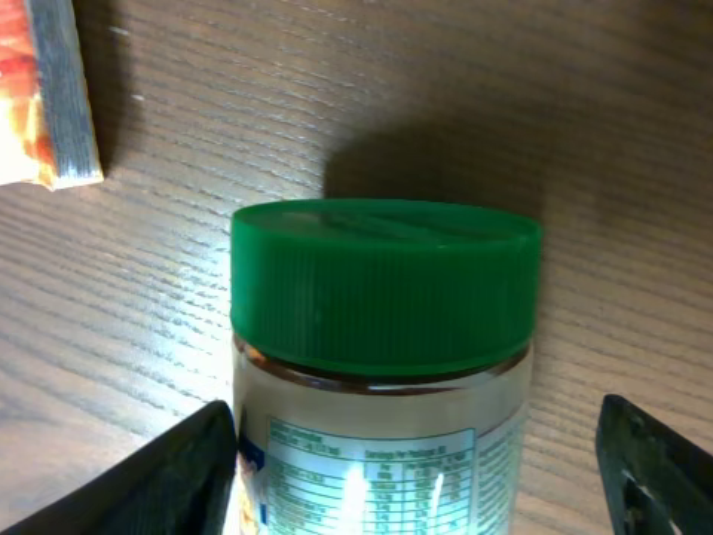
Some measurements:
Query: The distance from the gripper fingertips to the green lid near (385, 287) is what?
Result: 35 mm from the fingertips.
